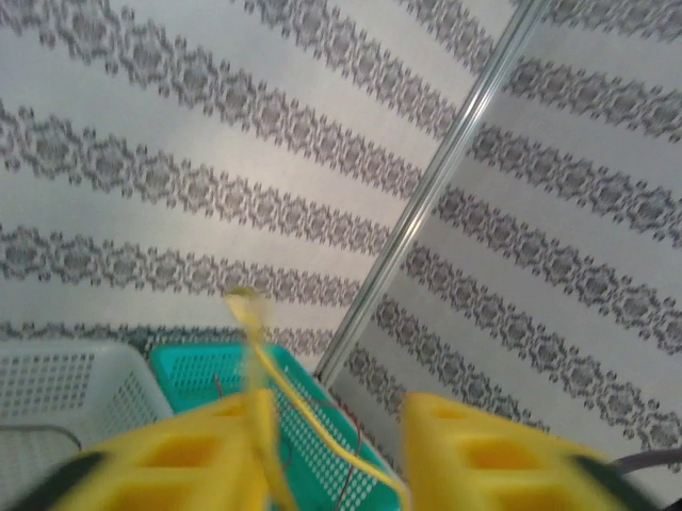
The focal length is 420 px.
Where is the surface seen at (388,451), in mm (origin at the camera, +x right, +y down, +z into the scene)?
(114, 402, 870)

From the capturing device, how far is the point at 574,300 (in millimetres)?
675

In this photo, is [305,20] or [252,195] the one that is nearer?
[305,20]

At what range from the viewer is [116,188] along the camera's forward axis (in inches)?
20.43

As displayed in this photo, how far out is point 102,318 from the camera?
0.60 m

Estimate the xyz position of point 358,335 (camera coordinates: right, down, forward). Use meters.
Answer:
(0.056, 0.176, 0.960)

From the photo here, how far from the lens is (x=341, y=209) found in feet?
2.54

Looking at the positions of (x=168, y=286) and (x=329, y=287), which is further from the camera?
(x=329, y=287)

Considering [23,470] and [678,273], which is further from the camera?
[678,273]

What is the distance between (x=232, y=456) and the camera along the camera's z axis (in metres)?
0.06

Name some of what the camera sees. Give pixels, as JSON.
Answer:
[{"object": "yellow cable", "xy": [259, 367]}]

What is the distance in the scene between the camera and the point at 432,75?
2.420 feet

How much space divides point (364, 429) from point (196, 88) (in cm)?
74.7

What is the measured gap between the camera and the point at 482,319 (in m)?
0.78

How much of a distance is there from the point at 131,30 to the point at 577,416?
805mm

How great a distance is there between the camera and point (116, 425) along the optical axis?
539 millimetres

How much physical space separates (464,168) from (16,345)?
0.78 metres

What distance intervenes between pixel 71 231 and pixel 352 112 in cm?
43.9
